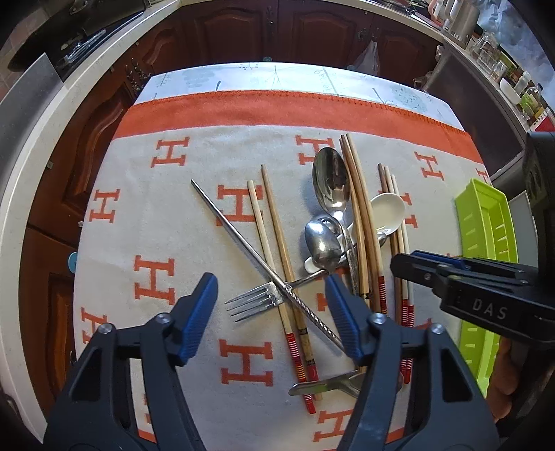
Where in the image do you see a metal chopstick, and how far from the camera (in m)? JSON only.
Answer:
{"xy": [250, 243], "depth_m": 0.190}

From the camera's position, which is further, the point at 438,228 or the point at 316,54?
the point at 316,54

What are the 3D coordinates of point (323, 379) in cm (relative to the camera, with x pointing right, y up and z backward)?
(4.6, -14.5, -14.6)

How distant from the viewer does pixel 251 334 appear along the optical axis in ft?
0.528

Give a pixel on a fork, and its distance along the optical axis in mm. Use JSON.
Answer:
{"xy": [253, 302], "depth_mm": 171}

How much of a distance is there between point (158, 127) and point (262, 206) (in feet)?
0.611

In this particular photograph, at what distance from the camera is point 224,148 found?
0.747 feet

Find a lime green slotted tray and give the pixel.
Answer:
(486, 222)

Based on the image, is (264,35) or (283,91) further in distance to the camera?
(264,35)

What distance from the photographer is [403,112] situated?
0.902ft

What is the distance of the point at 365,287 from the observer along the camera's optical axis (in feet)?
0.536

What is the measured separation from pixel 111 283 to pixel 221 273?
12.5 centimetres

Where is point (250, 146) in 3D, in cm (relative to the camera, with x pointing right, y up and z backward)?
(-2.4, 8.0, -23.0)

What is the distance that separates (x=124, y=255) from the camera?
17.9 centimetres

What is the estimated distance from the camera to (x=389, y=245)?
0.194 meters

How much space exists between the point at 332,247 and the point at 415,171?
0.171 metres

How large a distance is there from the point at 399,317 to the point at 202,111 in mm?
335

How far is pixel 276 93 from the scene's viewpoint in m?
0.268

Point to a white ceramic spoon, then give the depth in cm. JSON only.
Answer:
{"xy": [387, 208], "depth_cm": 19.2}

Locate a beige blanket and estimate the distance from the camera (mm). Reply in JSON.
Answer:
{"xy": [156, 215], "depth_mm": 196}

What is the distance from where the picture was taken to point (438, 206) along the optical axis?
0.701 feet

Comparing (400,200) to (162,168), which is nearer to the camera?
(400,200)

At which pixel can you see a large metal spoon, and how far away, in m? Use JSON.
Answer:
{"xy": [331, 180], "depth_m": 0.184}
